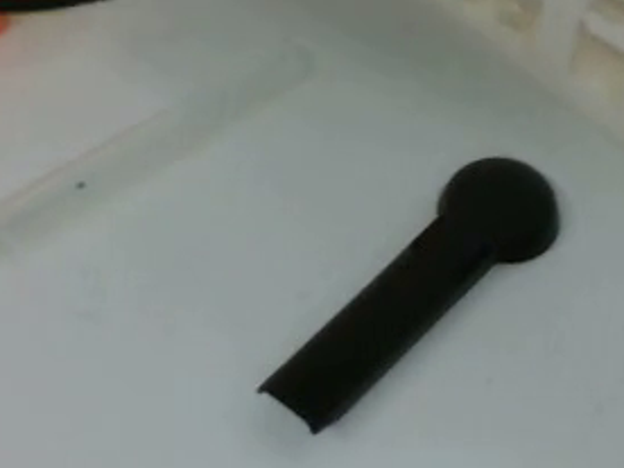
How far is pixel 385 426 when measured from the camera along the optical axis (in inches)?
16.76

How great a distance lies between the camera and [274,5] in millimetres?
530

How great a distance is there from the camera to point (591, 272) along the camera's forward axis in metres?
0.464

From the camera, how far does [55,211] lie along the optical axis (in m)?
0.469

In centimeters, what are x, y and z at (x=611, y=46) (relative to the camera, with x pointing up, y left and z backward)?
(6.5, -10.4, -48.1)

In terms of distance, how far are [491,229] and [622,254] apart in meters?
0.050

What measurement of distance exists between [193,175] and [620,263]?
151 mm

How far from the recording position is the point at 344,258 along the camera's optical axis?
18.20 inches

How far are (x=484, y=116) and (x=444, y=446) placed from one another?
0.451ft

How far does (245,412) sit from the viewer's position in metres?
0.427

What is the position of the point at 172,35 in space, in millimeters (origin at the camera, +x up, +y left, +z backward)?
(74, 52, -519)

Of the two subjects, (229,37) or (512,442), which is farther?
(229,37)

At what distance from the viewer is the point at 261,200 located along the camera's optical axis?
18.73 inches

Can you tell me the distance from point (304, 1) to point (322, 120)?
0.060 metres

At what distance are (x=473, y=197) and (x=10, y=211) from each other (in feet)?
0.515

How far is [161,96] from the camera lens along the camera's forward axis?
500 mm

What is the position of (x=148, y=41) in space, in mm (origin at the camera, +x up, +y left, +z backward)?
(71, 61, -516)

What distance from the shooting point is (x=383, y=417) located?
1.402ft

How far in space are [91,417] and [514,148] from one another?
0.594 feet
